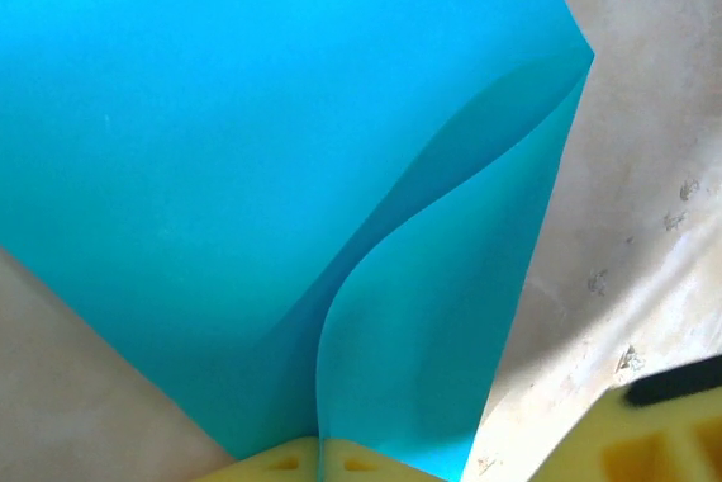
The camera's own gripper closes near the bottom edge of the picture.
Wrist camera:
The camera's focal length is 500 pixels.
Relative to the gripper, the teal paper at pixel <238, 188> is on the left.
Viewed through the wrist-mounted camera, the teal paper at pixel <238, 188> is displaced vertically from the gripper's boresight by 0.05 meters up.
